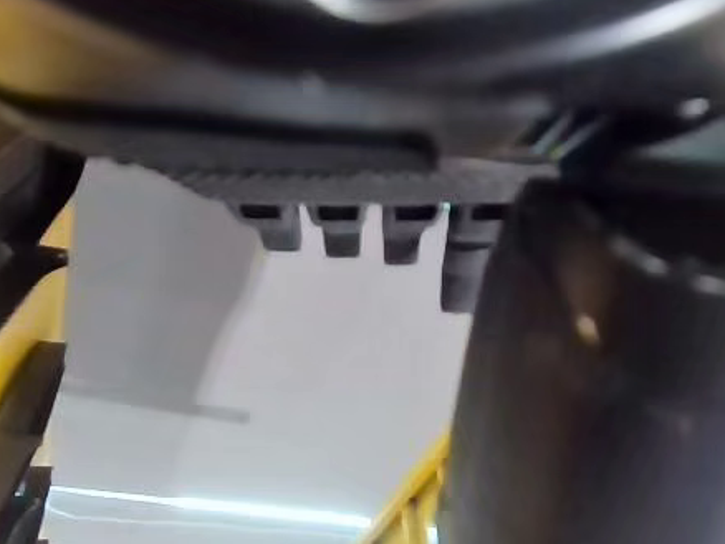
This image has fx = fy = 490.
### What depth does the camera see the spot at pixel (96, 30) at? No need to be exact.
I'd say 2 in.

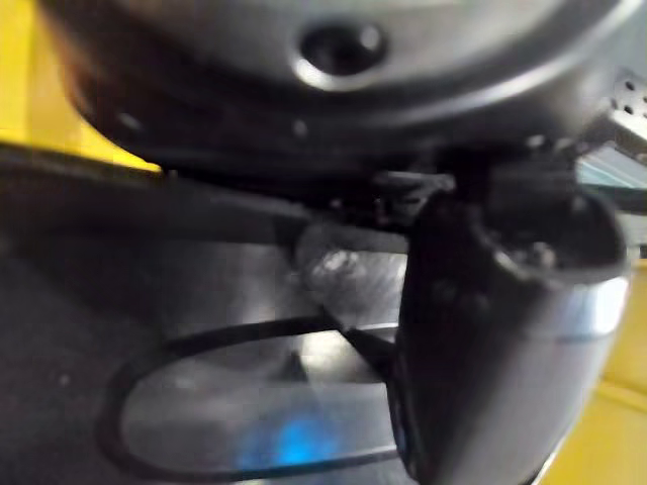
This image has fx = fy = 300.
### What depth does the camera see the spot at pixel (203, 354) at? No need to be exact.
I'd say 3 in.

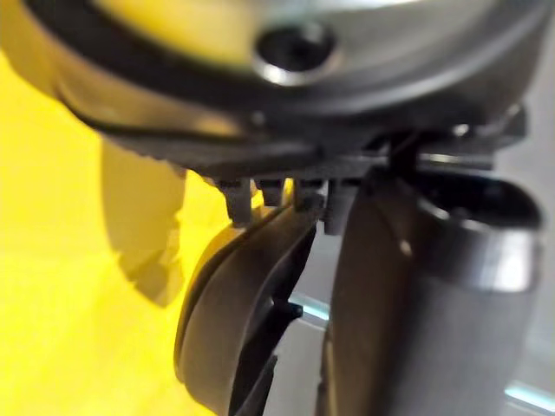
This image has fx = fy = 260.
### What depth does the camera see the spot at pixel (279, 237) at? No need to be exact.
I'd say 6 in.

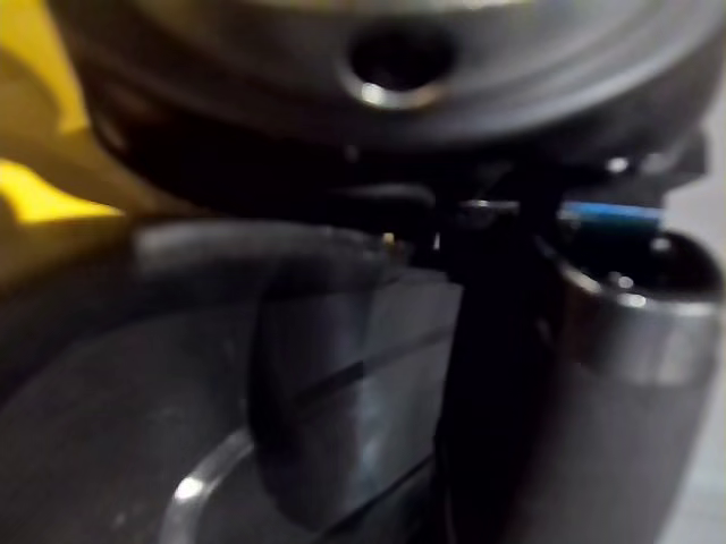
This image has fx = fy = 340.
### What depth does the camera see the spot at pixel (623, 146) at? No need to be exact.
I'd say 3 in.

